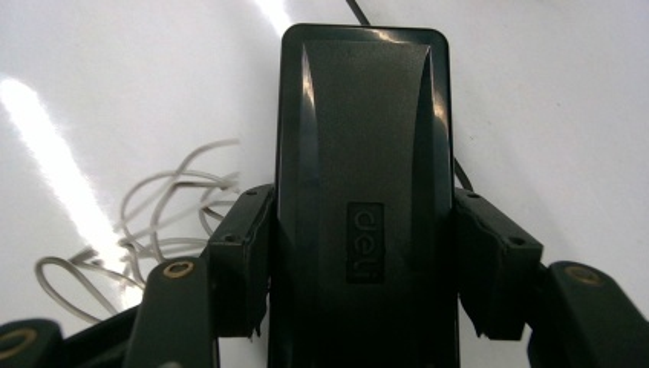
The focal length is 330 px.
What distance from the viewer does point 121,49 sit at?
115 mm

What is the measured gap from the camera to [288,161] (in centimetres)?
8.0

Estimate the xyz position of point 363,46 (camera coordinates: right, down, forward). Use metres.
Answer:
(0.010, -0.035, 0.085)

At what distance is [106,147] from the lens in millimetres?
110

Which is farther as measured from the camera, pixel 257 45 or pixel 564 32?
pixel 564 32

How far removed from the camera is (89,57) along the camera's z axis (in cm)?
11.3

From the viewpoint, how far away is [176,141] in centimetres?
11.4

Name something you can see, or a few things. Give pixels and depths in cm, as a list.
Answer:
- thin scribble (169,207): 11.0 cm
- black block eraser (360,154): 8.0 cm

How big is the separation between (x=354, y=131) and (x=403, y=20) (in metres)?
0.09

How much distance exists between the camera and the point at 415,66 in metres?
0.08

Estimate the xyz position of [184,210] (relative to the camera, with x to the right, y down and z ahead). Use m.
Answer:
(-0.047, 0.009, 0.111)

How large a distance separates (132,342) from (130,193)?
2.99 inches

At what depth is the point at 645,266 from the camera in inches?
5.69

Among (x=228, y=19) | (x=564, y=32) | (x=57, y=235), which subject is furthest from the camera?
(x=564, y=32)

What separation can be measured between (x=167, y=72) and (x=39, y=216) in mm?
62

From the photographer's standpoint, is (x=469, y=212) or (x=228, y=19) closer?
(x=469, y=212)

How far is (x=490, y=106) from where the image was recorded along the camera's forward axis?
14.2cm
